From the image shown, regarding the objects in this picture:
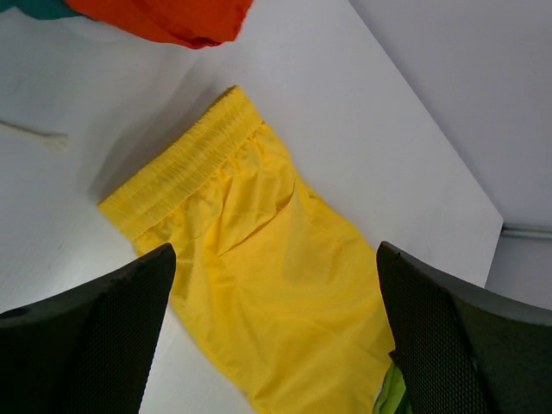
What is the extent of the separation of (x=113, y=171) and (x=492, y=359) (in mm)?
344

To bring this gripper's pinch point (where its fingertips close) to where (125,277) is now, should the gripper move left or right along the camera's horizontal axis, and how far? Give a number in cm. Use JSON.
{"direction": "left", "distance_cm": 4.5}

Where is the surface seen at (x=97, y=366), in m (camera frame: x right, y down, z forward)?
(-0.047, 0.042, 0.087)

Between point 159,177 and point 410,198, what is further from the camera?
point 410,198

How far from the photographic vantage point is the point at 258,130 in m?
0.39

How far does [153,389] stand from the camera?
36.2cm

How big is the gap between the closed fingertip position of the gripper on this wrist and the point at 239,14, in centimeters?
18.9

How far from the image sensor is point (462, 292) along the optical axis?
0.09 m

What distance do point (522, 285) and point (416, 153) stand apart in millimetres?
515

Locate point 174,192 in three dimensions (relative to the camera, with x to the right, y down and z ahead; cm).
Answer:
(-9.9, -1.1, 32.8)

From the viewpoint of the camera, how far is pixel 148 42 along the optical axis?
350mm

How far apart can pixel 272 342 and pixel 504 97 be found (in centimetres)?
52.9

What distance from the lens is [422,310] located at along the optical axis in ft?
0.34

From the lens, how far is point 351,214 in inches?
21.11

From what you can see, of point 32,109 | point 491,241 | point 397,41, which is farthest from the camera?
point 491,241

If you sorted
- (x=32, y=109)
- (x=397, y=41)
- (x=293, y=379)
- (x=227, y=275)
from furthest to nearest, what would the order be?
(x=397, y=41) > (x=293, y=379) > (x=227, y=275) > (x=32, y=109)

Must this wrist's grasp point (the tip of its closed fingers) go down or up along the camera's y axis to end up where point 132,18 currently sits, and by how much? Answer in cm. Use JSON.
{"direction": "up", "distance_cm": 14.4}

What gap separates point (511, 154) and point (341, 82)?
0.40 meters

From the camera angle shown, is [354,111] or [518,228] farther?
[518,228]

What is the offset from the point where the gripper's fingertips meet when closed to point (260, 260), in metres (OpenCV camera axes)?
(-0.019, 0.049, 0.255)

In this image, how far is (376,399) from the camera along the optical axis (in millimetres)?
576

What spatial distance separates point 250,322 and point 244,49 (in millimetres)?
336

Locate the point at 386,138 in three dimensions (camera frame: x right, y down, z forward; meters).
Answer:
(0.189, -0.114, 0.583)

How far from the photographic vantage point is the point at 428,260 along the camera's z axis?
67.4 centimetres

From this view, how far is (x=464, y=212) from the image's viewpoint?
29.77 inches

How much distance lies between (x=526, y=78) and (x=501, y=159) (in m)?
0.22

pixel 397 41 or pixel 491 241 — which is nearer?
pixel 397 41
